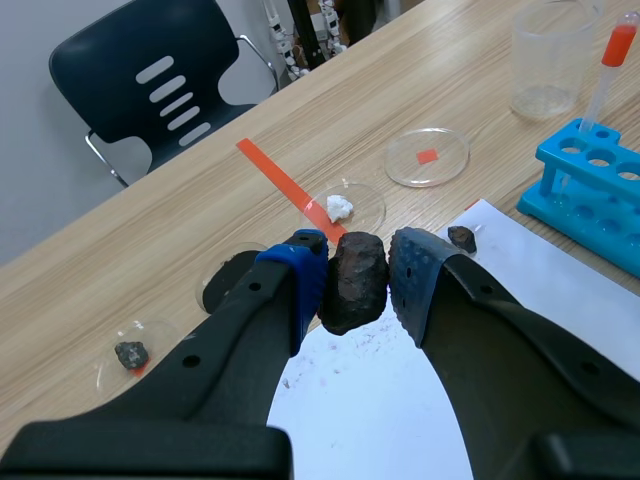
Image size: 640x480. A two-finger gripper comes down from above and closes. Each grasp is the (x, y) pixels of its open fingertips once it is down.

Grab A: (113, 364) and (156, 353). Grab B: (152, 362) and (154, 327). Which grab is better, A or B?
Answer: A

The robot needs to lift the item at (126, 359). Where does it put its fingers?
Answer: [[120, 379], [152, 335]]

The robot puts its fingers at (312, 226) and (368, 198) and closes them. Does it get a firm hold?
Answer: Yes

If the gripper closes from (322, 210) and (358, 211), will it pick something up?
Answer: Yes

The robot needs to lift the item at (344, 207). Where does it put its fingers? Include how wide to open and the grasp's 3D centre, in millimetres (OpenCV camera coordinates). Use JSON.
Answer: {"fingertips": [[319, 217], [360, 202]], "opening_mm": 47, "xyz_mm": [17, -39, 415]}

